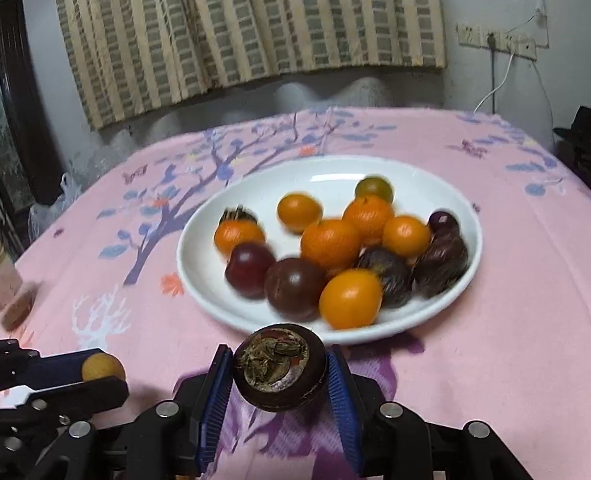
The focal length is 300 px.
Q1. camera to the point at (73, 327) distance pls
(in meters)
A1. Estimated at 0.228 m.

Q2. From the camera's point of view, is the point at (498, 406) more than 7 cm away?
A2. Yes.

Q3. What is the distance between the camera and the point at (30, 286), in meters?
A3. It's about 0.302 m away.

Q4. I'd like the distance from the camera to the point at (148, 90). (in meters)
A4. It's 0.885 m away.

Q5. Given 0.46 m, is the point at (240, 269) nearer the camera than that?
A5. Yes.

